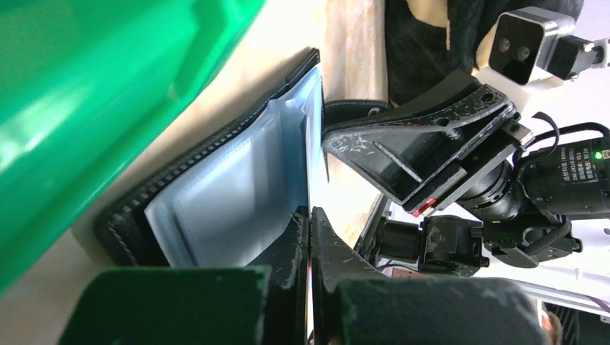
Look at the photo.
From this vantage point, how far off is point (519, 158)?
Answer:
25.5 centimeters
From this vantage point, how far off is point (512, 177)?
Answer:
25.9 centimeters
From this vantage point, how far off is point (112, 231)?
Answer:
7.6 centimeters
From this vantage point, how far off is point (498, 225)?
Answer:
30.0 centimeters
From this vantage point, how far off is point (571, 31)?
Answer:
19.5 centimeters
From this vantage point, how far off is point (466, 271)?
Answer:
42.3 centimeters
